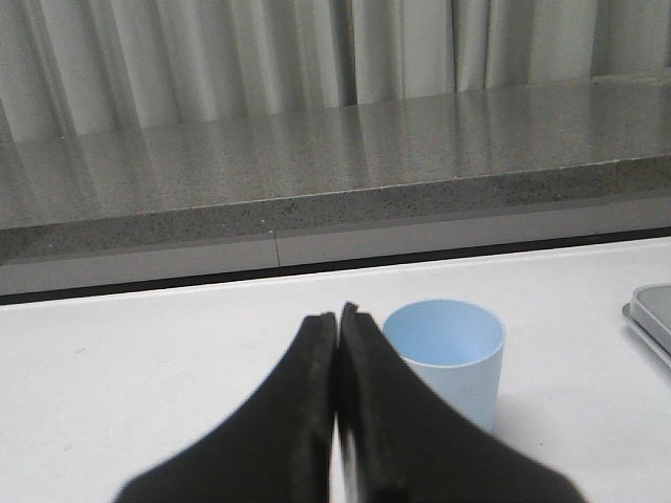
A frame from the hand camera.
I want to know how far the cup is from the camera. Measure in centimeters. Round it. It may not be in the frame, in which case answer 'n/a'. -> 36
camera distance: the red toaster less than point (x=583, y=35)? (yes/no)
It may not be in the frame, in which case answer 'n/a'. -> n/a
